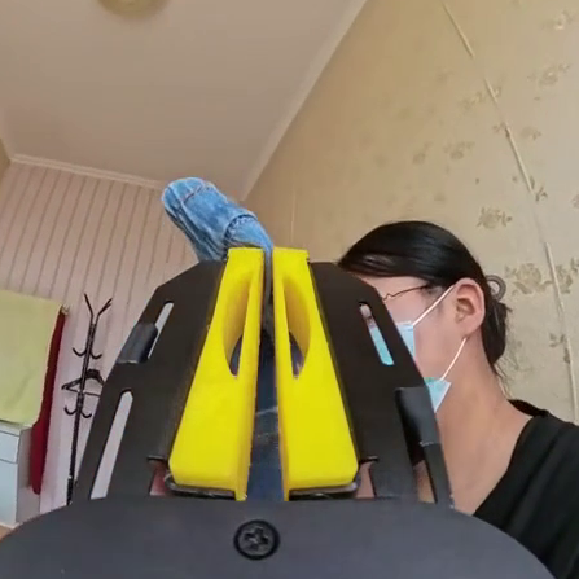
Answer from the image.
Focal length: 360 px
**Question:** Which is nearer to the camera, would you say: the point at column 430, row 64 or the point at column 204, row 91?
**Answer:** point at column 430, row 64

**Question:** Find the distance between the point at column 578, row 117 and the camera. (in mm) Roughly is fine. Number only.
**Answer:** 654

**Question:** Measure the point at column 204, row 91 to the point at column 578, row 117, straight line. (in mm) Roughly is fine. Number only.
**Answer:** 2542

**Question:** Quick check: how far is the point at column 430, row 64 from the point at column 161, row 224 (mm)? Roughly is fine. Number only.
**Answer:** 2897

